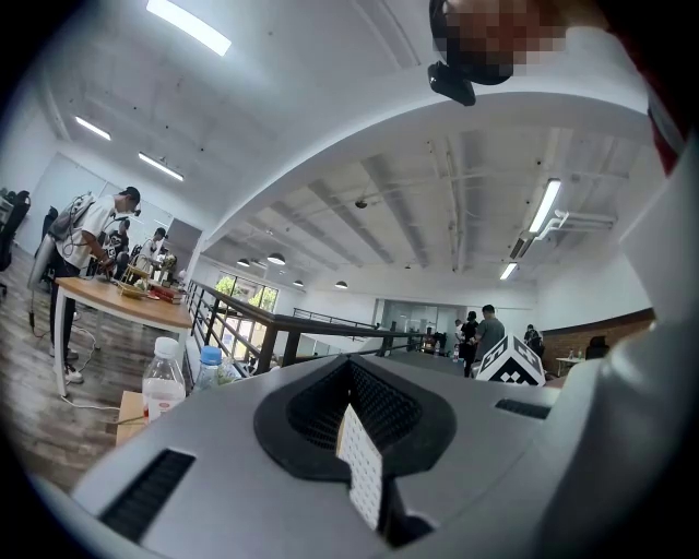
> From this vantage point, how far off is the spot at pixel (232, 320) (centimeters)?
662.7 cm.
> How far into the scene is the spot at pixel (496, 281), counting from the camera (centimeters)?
Looks like 435.0 cm.
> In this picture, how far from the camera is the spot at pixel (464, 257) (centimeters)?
The depth is 413.6 cm.
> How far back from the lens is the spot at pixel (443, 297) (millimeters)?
5154 mm or so.
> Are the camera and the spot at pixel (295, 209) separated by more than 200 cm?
yes
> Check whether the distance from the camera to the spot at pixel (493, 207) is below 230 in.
yes
